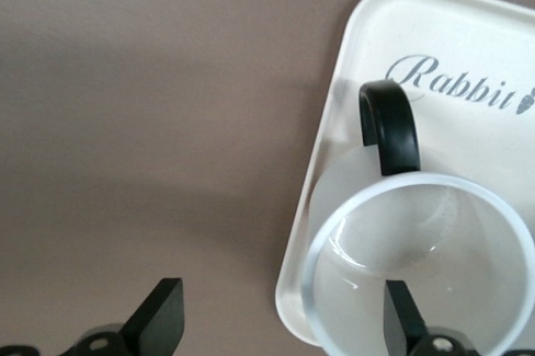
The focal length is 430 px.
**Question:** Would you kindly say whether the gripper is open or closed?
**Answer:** Open

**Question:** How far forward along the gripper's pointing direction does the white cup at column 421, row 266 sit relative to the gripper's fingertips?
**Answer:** Roughly 9.2 cm.

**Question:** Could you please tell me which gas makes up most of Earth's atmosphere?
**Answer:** Nitrogen

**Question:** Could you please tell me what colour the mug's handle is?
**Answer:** Black

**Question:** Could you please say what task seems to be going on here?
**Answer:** Picking up or placing a mug

